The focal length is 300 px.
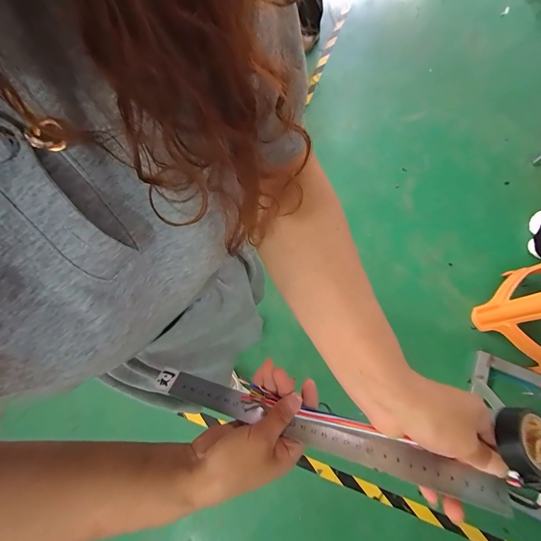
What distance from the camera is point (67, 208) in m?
0.14

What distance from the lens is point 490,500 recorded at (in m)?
0.23

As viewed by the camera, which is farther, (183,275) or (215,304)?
(215,304)

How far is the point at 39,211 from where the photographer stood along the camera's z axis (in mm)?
136

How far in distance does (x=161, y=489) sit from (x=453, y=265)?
147.7 cm

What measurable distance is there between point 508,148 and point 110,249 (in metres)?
2.02

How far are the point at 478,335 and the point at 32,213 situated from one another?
1.50m

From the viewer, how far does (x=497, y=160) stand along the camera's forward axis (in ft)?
5.14

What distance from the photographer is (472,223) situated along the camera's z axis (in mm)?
1513

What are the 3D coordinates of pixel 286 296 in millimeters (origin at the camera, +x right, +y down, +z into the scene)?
(14, 24, 274)

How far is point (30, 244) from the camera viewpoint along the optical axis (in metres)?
0.14

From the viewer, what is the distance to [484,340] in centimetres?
122.6

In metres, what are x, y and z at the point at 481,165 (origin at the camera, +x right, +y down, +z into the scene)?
(1.137, -0.566, 1.614)

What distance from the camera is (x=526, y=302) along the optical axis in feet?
3.47

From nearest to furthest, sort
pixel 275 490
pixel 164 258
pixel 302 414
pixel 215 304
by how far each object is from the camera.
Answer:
pixel 164 258
pixel 302 414
pixel 215 304
pixel 275 490

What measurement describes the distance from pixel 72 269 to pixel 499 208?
72.57 inches

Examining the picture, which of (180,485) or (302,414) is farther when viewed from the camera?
(302,414)

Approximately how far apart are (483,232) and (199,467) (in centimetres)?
169.2

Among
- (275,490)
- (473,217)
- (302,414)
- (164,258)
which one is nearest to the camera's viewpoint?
(164,258)

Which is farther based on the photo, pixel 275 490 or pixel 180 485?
pixel 275 490

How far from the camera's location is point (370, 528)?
3.494ft

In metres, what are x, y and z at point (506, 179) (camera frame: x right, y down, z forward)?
(1.186, -0.458, 1.509)

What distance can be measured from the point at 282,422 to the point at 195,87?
10.22 inches
